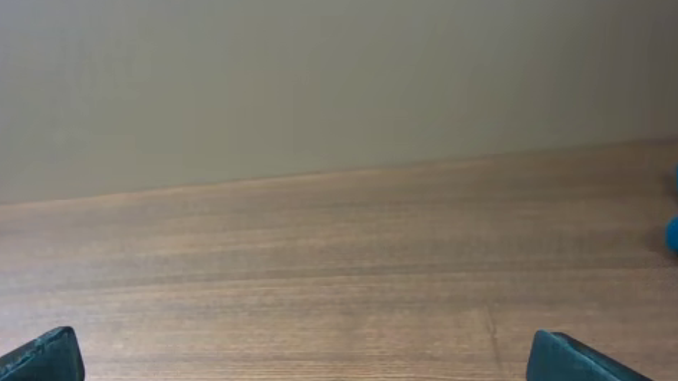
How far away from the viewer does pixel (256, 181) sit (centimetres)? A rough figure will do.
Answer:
Approximately 64 centimetres
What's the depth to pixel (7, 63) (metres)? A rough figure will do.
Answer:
Approximately 0.59 metres
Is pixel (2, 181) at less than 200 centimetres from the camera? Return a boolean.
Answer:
True
